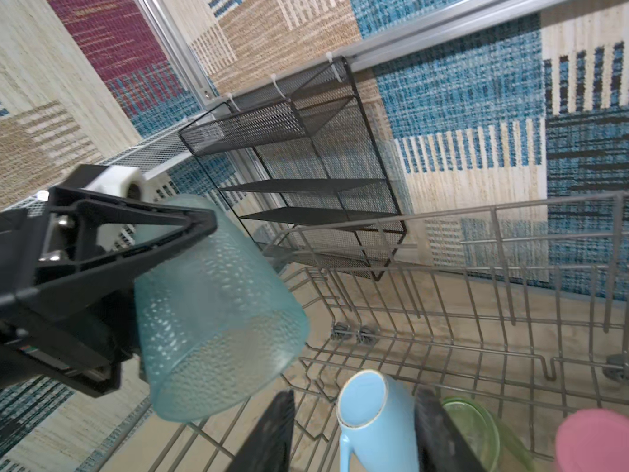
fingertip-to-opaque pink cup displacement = right 16.6 centimeters, down 12.1 centimeters and forward 4.7 centimeters
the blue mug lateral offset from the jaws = right 2.2 centimeters
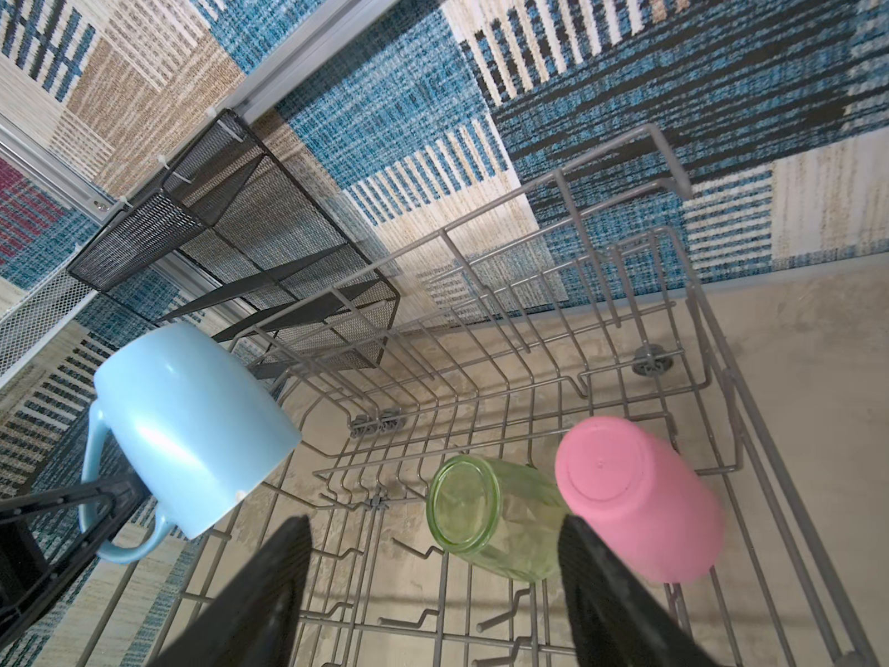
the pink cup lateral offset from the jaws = right 10.7 centimeters
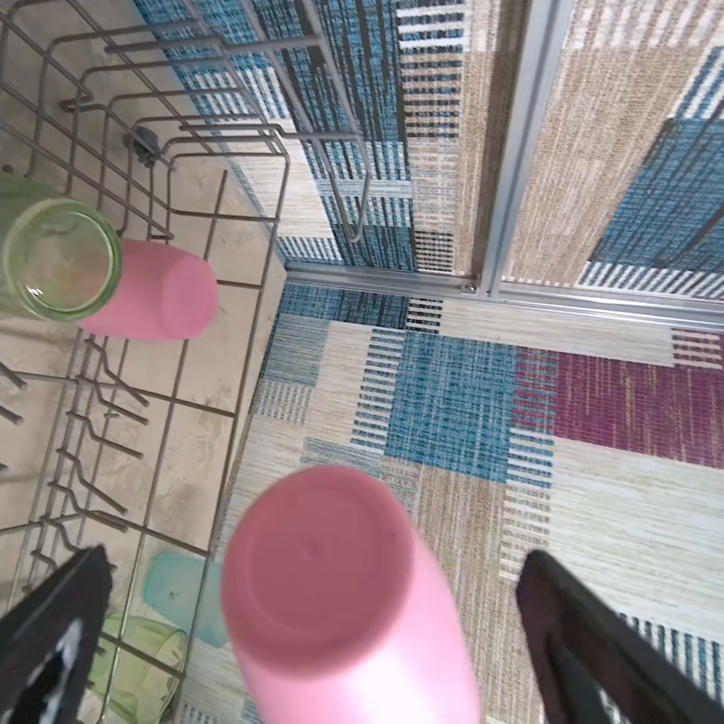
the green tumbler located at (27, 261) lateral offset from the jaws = left 14.3 centimeters
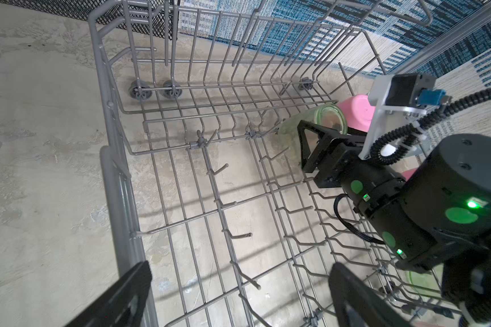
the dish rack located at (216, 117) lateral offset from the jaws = left 3.9 centimeters
